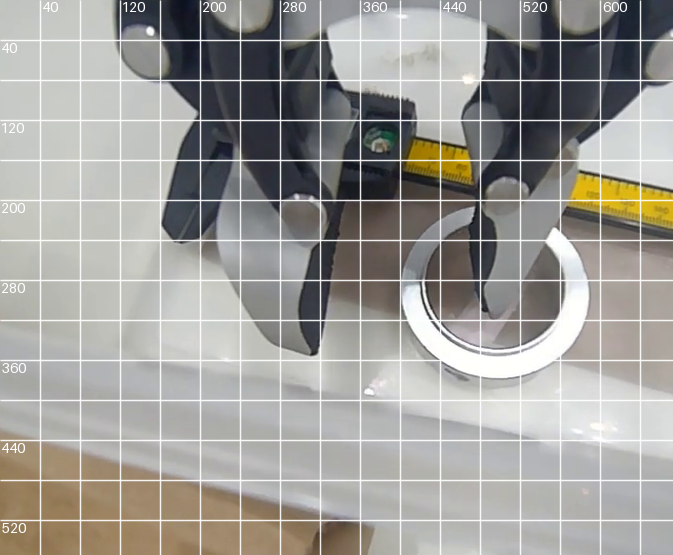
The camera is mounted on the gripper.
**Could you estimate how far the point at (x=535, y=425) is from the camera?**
Approximately 11.2 cm.

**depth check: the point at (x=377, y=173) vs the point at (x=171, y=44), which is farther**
The point at (x=377, y=173).

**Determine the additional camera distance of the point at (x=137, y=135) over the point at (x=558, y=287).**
Approximately 6.8 cm.

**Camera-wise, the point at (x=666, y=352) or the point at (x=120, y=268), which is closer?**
The point at (x=666, y=352).

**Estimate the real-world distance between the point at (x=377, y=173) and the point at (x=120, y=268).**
Approximately 8.9 cm.

